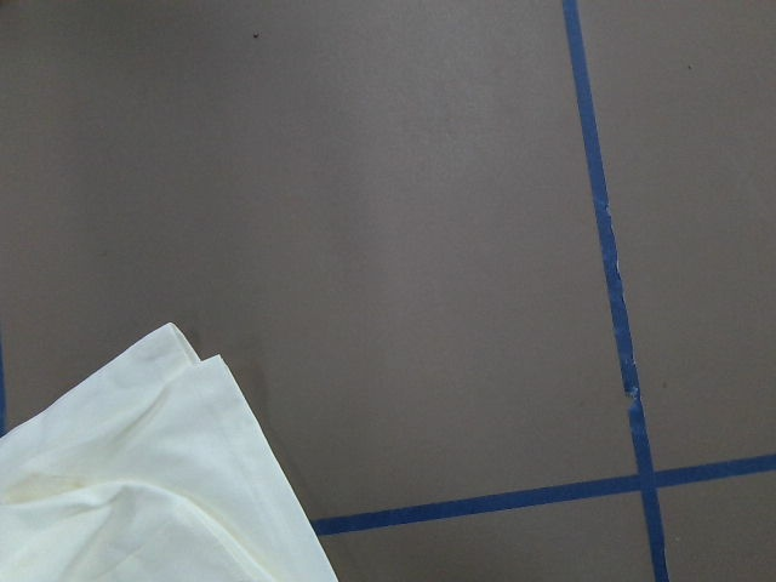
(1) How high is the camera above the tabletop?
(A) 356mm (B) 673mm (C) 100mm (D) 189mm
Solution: A
